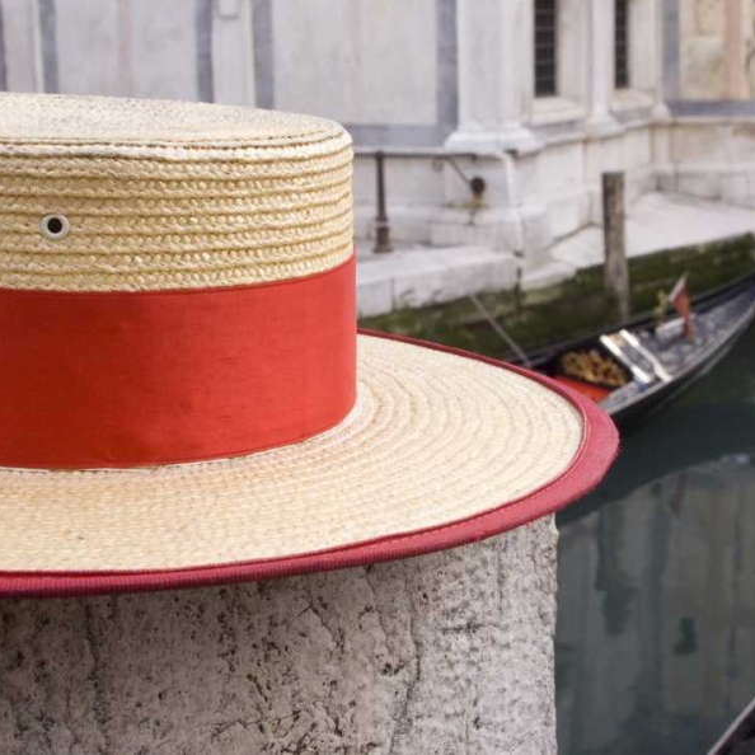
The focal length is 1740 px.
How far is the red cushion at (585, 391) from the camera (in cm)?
862.5
